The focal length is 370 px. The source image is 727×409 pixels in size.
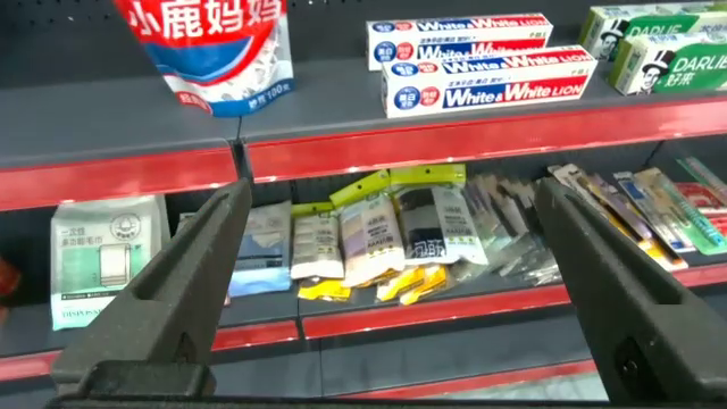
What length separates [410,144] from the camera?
36.3 cm

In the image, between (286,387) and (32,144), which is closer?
(32,144)

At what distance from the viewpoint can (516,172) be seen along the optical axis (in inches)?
31.96

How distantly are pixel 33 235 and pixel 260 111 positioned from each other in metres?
0.709

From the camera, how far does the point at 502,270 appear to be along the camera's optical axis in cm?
67.7

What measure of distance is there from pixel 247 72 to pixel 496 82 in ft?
0.776

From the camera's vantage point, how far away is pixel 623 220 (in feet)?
2.461

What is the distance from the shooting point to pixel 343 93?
1.314 ft

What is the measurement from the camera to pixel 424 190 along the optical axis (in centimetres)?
72.0

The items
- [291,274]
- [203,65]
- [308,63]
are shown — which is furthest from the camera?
[291,274]

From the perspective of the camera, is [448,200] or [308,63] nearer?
[308,63]

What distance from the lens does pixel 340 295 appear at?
0.679 meters

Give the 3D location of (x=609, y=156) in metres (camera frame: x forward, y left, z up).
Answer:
(0.872, -0.585, 0.112)

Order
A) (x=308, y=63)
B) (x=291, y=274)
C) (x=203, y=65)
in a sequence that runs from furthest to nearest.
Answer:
1. (x=291, y=274)
2. (x=308, y=63)
3. (x=203, y=65)

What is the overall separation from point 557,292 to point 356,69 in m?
0.536

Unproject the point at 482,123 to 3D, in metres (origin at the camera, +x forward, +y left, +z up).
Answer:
(0.365, -0.119, 0.079)

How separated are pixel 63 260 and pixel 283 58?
58.0 centimetres

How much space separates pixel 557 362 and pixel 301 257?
2.081ft

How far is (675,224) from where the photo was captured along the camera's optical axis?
2.598ft

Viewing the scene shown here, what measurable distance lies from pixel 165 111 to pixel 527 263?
0.616 m

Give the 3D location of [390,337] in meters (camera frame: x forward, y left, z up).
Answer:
(0.899, -0.073, -0.320)

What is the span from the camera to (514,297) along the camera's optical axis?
670mm

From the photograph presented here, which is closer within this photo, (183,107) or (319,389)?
(183,107)
